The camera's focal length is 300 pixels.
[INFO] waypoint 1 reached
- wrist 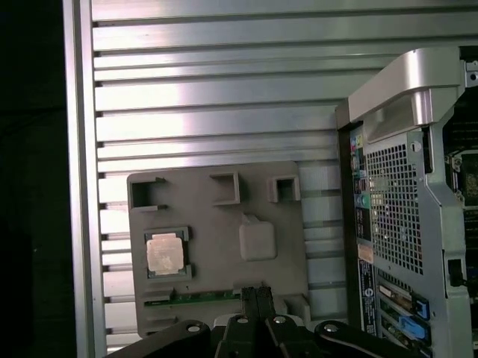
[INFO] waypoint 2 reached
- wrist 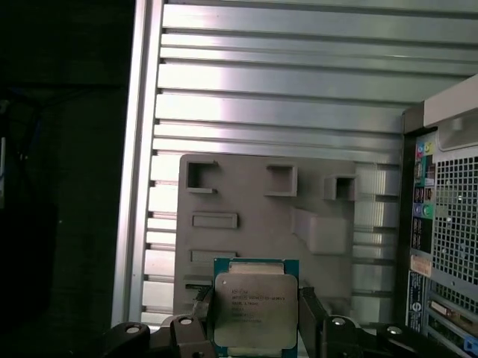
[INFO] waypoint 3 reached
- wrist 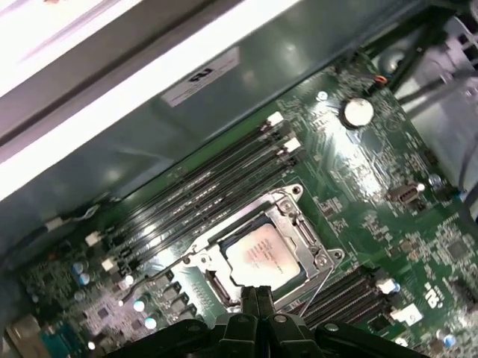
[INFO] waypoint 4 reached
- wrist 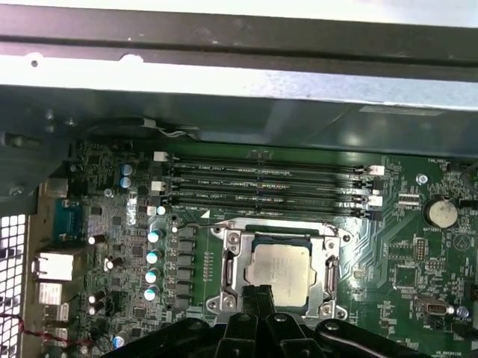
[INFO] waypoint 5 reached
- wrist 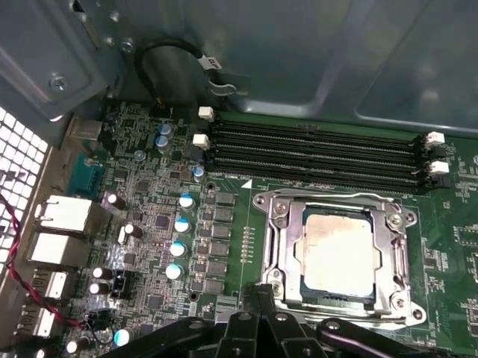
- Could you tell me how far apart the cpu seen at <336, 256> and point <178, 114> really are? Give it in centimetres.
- 14.0 cm
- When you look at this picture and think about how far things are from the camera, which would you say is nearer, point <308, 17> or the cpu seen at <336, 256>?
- point <308, 17>
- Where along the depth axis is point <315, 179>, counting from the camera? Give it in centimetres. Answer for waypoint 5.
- 19.2 cm
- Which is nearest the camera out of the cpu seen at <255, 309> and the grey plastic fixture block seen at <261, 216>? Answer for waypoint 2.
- the cpu
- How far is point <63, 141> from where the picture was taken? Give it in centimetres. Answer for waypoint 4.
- 17.1 cm
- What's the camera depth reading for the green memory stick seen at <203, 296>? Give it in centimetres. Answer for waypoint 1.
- 35.8 cm
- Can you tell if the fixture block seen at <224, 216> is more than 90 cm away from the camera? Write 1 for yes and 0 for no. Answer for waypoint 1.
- 0
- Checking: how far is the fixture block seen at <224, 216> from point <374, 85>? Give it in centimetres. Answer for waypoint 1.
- 22.0 cm
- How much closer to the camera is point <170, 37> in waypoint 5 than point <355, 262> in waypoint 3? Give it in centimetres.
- 6.1 cm
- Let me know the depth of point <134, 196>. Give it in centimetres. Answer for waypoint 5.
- 18.9 cm
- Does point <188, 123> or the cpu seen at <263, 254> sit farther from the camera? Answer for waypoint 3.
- the cpu seen at <263, 254>
